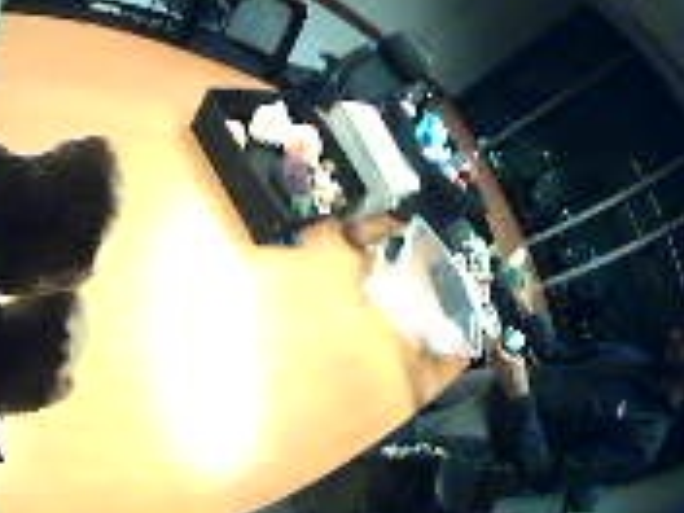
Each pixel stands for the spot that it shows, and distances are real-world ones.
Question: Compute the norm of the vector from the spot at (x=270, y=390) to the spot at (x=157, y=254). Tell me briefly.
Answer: Looks like 35.9 cm.

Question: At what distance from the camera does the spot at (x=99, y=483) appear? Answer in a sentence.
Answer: I'd estimate 26.8 cm.

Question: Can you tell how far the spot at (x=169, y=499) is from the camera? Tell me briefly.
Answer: Somewhere near 33.1 cm.

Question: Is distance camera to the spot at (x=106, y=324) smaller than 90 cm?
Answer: yes

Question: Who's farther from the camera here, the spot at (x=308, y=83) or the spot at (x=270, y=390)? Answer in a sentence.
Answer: The spot at (x=308, y=83) is the more distant one.

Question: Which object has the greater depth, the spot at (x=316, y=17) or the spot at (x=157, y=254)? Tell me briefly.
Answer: The spot at (x=316, y=17), by depth.

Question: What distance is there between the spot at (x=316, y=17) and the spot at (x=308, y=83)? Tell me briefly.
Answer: About 142.6 cm apart.

